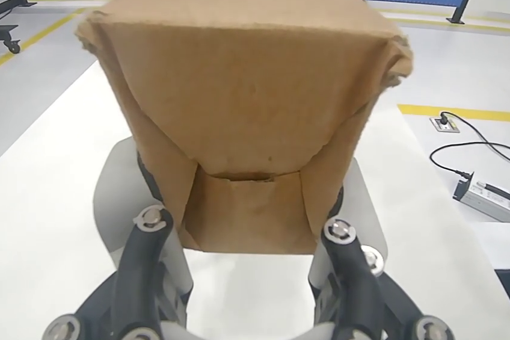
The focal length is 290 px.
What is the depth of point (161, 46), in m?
0.062
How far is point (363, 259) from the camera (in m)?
0.079
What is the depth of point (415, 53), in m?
2.220
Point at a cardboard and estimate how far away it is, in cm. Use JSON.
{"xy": [249, 78], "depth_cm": 6.7}
